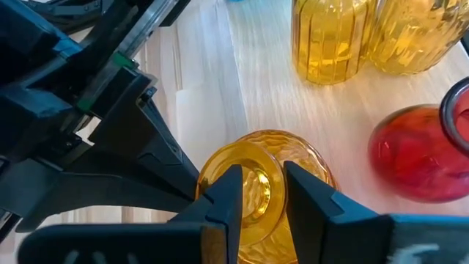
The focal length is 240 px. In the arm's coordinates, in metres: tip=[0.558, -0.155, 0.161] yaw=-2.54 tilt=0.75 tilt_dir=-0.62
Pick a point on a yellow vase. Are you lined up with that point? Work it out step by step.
Yellow vase: at (266, 155)
Going straight down, the gripper lands at: (262, 172)
Error right in the image ≈ 0.004 m
Error up in the image ≈ 0.004 m
Image right, in the arm's axes = (cos(yaw), sin(yaw)) = (cos(-2.54), sin(-2.54)) = (-0.824, -0.566)
Image up, in the arm's axes = (-sin(yaw), cos(yaw)) = (0.566, -0.824)
Move = error right × image right + error up × image up = 0.004 × (-0.824, -0.566) + 0.004 × (0.566, -0.824) = (-0.001, -0.006) m
Goal = tip + move = (0.558, -0.155) + (-0.001, -0.006) = (0.557, -0.161) m
Distance to move = √((-0.001)² + (-0.006)²) = 0.006 m
Lined up (within 0.02 m)? 0.006 < 0.02, so yes
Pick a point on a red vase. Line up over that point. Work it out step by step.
Red vase: at (419, 144)
Going straight down, the gripper lands at: (262, 172)
Error right in the image ≈ 0.088 m
Error up in the image ≈ 0.023 m
Image right, in the arm's axes = (cos(yaw), sin(yaw)) = (cos(-2.54), sin(-2.54)) = (-0.824, -0.566)
Image up, in the arm's axes = (-sin(yaw), cos(yaw)) = (0.566, -0.824)
Move = error right × image right + error up × image up = 0.088 × (-0.824, -0.566) + 0.023 × (0.566, -0.824) = (-0.059, -0.069) m
Goal = tip + move = (0.558, -0.155) + (-0.059, -0.069) = (0.499, -0.224) m
Distance to move = √((-0.059)² + (-0.069)²) = 0.091 m
Lined up already (within 0.02 m)? 0.091 ≥ 0.02, so no
